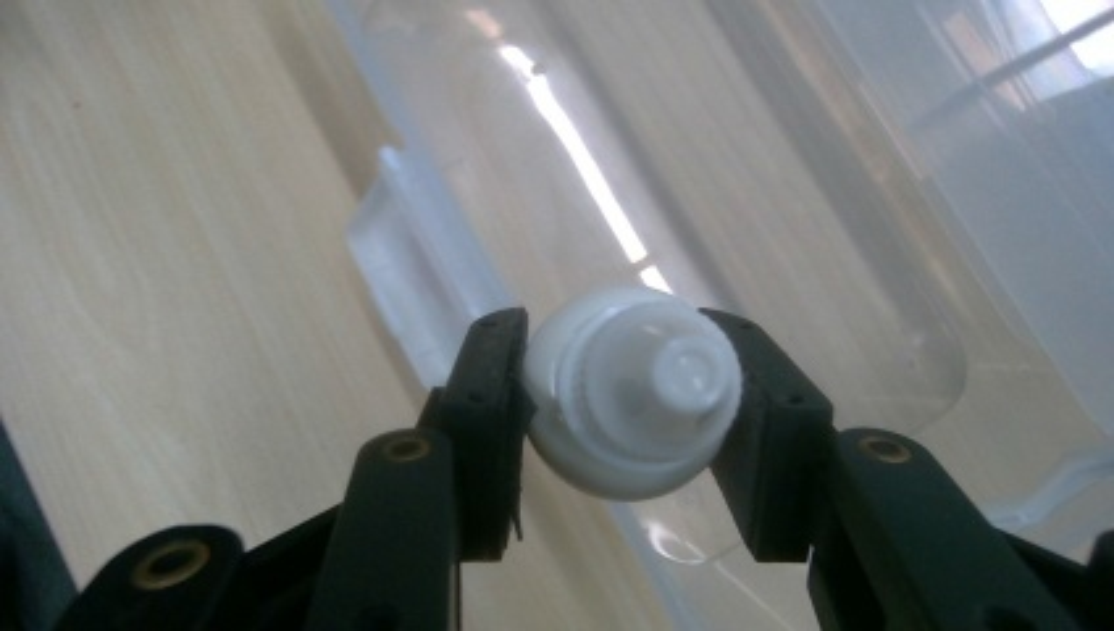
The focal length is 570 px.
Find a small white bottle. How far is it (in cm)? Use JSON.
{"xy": [631, 372], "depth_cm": 7.6}
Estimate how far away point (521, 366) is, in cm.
9.1
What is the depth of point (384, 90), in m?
0.27
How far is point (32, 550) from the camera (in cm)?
23.7
